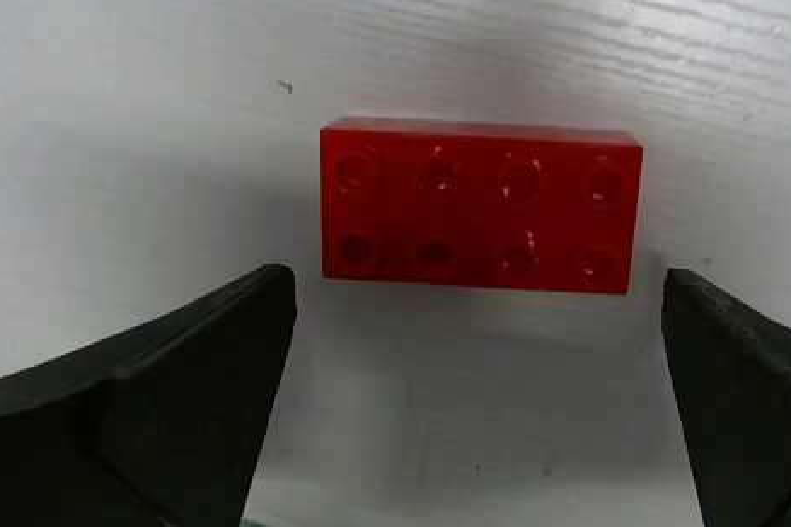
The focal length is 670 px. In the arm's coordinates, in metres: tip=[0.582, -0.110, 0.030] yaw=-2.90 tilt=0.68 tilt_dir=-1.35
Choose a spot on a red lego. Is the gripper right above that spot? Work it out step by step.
Red lego: at (430, 202)
Where the gripper would land: (474, 284)
Gap right in the image ≈ -0.008 m
Gap up in the image ≈ 0.022 m
Image right, in the arm's axes = (cos(yaw), sin(yaw)) = (cos(-2.90), sin(-2.90)) = (-0.971, -0.239)
Image up, in the arm's axes = (-sin(yaw), cos(yaw)) = (0.239, -0.971)
Move = gap right * image right + gap up * image up = -0.008 * (-0.971, -0.239) + 0.022 * (0.239, -0.971) = (0.013, -0.019) m
Target = tip + move = (0.582, -0.110) + (0.013, -0.019) = (0.595, -0.129) m
Distance to move = sqrt(0.013^2 + (-0.019)^2) = 0.023 m
Lined up (within 0.02 m)? 0.023 >= 0.02, so no
